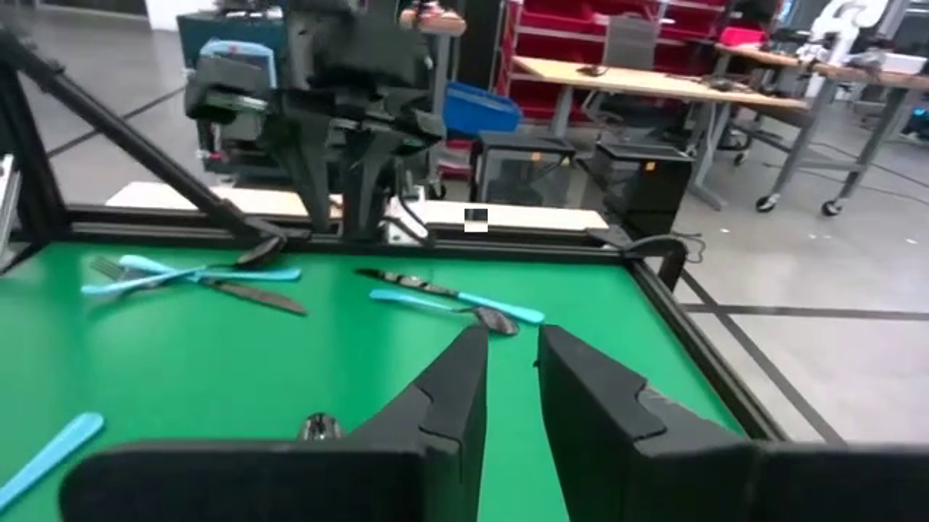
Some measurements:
Looking at the light blue handle at 82,428, you'd find the gripper off to the right in this shot.
For the light blue handle at 82,428 versus the spoon at 504,326 in the camera frame, the vertical direction is down.
The side of the image the spoon at 504,326 must move toward to reach the light blue handle at 82,428 is the left.
Pushing the spoon at 504,326 to the light blue handle at 82,428 moves it, in depth from the camera, closer
